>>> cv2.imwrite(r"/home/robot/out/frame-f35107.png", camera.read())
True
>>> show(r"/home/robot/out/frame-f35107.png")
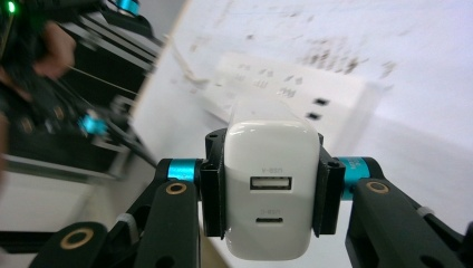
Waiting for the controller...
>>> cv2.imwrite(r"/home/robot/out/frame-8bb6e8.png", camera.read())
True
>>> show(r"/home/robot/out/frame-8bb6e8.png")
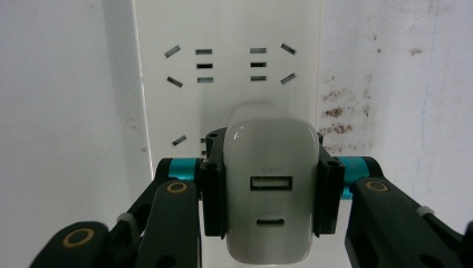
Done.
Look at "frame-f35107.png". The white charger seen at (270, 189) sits 8.3 cm from the camera.
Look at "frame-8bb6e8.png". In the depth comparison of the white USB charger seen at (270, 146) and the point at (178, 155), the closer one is the white USB charger seen at (270, 146).
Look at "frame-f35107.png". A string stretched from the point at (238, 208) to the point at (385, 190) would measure 4.6 cm.
